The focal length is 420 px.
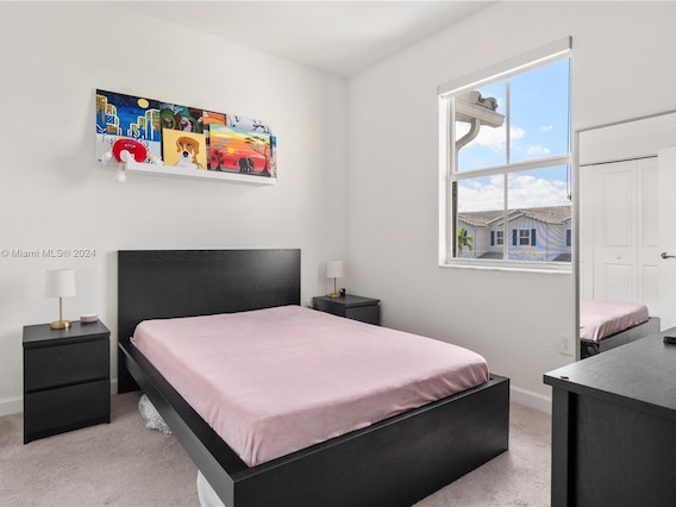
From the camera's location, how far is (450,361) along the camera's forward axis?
212 centimetres

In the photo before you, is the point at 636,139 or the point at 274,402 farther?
the point at 636,139

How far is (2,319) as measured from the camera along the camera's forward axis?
263 cm

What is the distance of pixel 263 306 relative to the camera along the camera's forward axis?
3.72 m

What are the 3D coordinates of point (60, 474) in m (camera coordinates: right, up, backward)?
(-1.33, -1.06, -1.96)

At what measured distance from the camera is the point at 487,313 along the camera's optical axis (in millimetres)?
3144

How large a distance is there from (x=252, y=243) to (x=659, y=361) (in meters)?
3.03

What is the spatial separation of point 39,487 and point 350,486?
1.44 metres

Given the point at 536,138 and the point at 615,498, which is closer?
the point at 615,498

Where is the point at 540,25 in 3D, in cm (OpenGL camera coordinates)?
(133, 149, -279)

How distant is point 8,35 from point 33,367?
2124mm

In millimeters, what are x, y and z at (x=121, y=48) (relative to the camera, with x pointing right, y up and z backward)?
(-1604, 1523, -3049)

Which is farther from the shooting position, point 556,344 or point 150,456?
point 556,344

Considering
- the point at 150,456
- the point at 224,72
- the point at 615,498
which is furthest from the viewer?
the point at 224,72

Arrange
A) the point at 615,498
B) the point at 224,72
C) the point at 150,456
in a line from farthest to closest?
the point at 224,72 → the point at 150,456 → the point at 615,498

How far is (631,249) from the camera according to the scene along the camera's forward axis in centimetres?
221

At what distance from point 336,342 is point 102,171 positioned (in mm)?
2097

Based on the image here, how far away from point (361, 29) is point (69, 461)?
3523 mm

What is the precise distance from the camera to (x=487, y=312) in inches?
124

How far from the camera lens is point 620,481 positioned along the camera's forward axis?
1.07m

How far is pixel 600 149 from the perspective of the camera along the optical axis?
2.48 m

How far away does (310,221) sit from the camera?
411 centimetres

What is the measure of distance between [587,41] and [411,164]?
4.94 feet
